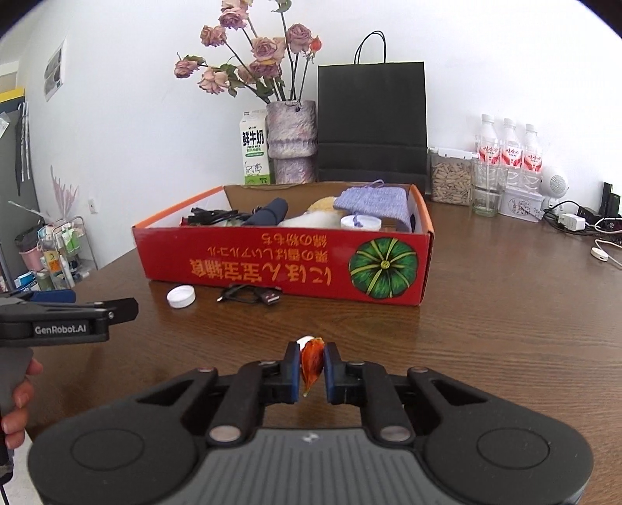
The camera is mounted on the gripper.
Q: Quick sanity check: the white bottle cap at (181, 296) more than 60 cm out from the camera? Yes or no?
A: no
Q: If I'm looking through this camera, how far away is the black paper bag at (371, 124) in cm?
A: 56.6
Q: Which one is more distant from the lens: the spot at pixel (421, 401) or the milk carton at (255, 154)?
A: milk carton at (255, 154)
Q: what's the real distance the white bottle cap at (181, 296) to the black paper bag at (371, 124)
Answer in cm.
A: 53.6
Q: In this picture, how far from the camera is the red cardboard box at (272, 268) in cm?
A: 26.9
